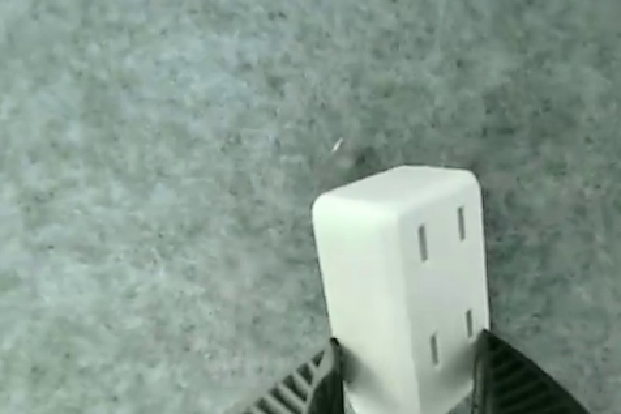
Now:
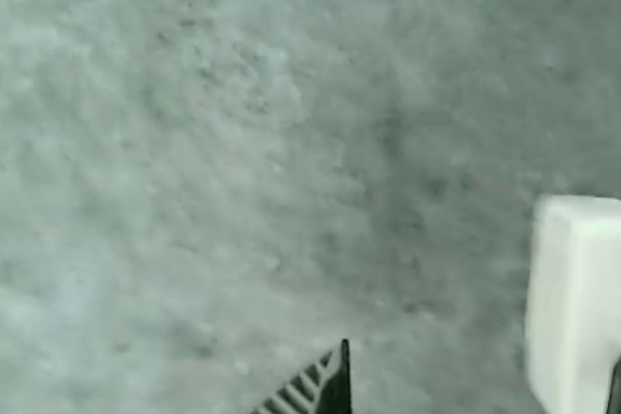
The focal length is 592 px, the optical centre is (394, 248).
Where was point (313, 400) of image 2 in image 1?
on the gripper
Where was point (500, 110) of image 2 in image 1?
[593, 323]
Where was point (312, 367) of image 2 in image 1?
on the gripper
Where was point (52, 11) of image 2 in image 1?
[159, 257]
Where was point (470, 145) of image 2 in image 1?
[562, 356]
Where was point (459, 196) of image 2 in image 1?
hidden
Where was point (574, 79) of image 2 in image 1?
out of view
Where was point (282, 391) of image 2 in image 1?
on the gripper
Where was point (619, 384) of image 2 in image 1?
on the gripper
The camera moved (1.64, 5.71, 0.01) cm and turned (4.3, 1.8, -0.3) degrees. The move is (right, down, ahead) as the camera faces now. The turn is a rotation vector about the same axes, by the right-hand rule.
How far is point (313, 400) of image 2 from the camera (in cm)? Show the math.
Same point in image 1: it moves with the camera, so can't triangulate
Estimated depth ≈ 10.1 cm
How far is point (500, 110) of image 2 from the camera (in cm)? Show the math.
Same point in image 1: (593, 323)
Lens distortion: small
Corrected for the turn = (593, 323) rotated by (-4.3, -1.8, 0.3) degrees = (574, 369)
Parallax in y = 369 − 110 = 259 px
Pixels from centre = 369 − 248 = 121 px
Depth = (focal length × move down − pixels from centre × move ahead) / parallax = (592 × 5.71 − 121 × 0.01) / 259 = (3380.32 − 1.21) / 259 = 3379.11 / 259 = 13.0 cm
